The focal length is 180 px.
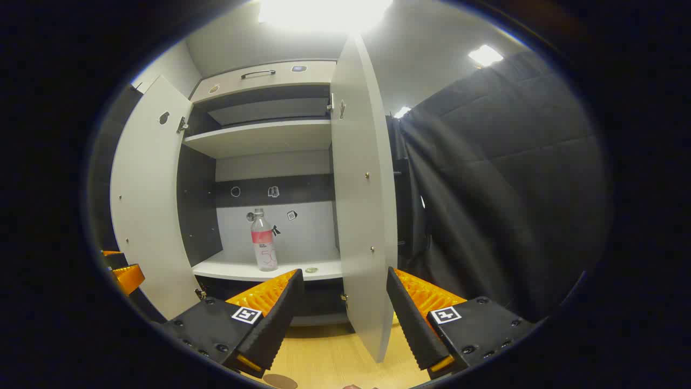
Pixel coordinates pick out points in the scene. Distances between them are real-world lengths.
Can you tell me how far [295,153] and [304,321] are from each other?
0.78m

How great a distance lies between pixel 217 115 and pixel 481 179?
1.24 metres

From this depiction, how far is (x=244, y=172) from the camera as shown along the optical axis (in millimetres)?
636

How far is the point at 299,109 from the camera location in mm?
601

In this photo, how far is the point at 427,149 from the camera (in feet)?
3.29

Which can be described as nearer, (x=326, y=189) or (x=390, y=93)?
(x=326, y=189)

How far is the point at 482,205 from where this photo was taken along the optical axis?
2.073 ft

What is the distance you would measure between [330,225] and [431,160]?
78.4 cm

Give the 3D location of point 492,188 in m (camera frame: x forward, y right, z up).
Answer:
(0.574, 0.672, 0.055)

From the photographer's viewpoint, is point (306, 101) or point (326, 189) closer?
point (306, 101)

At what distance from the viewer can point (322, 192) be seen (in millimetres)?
717

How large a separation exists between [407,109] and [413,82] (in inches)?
15.03

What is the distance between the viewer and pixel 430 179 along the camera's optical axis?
992 mm

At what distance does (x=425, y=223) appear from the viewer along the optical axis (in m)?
1.02

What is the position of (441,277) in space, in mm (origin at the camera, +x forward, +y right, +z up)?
(821, 578, -541)

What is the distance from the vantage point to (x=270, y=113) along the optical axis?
59.4cm

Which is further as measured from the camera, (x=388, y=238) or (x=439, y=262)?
(x=439, y=262)

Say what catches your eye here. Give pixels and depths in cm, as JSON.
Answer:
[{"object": "bottle", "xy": [264, 242], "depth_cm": 44.3}]
